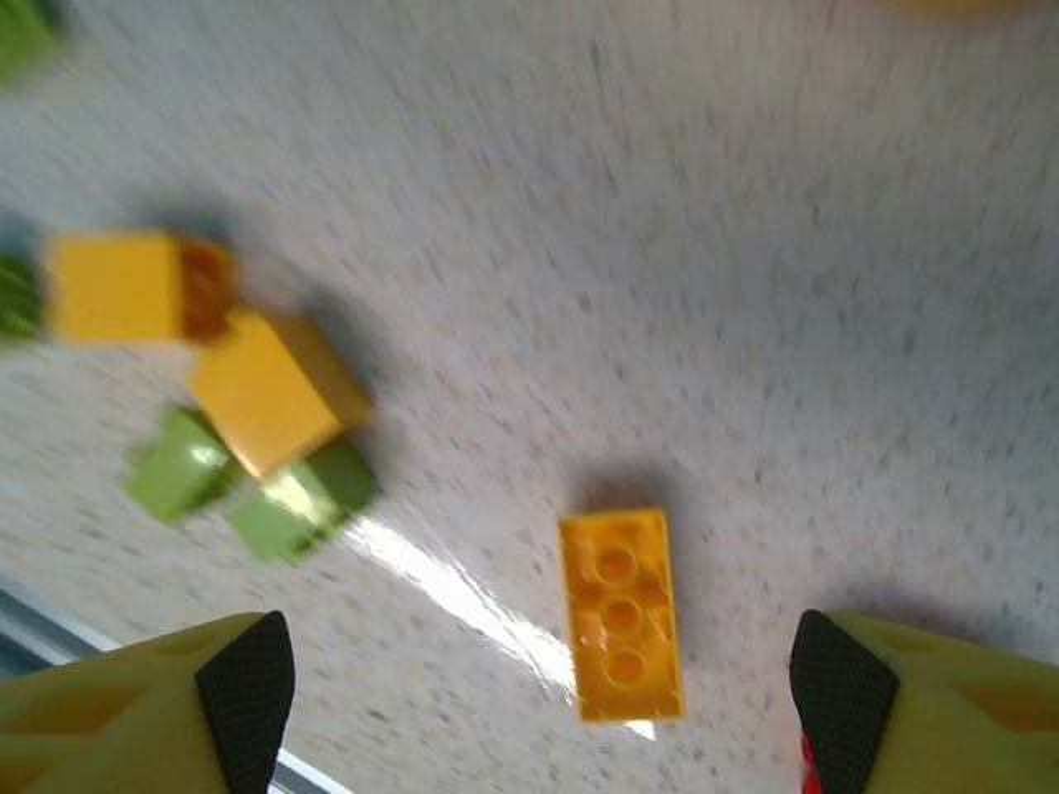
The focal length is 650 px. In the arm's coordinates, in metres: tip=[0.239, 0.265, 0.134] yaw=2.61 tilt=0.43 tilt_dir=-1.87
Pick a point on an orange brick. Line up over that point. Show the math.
Orange brick: at (624, 611)
Where the gripper would land: (577, 497)
Error right in the picture ≈ 0.014 m
Error up in the picture ≈ -0.030 m
Picture right, in the arm's axes = (cos(yaw), sin(yaw)) = (cos(2.61), sin(2.61)) = (-0.862, 0.507)
Picture up, in the arm's axes = (-sin(yaw), cos(yaw)) = (-0.507, -0.862)
Move = error right × picture right + error up × picture up = 0.014 × (-0.862, 0.507) + (-0.030) × (-0.507, -0.862) = (0.003, 0.033) m
Target = tip + move = (0.239, 0.265) + (0.003, 0.033) = (0.242, 0.298) m
Distance to move = √(0.003² + 0.033²) = 0.033 m
Lined up before moving (within 0.02 m)? 0.033 ≥ 0.02, so no
